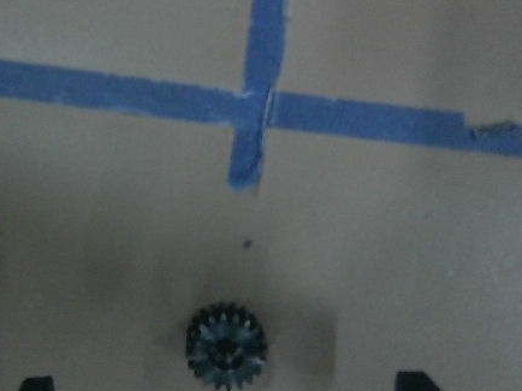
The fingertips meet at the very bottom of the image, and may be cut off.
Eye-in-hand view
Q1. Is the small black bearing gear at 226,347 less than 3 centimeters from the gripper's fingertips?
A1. Yes.

